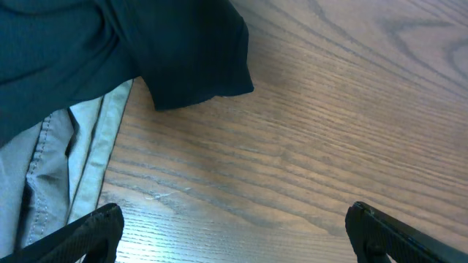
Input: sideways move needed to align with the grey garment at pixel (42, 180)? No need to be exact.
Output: 5 inches to the left
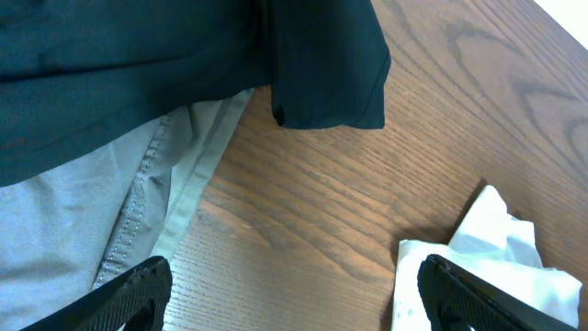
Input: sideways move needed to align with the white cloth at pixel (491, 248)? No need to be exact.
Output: 8 inches to the right
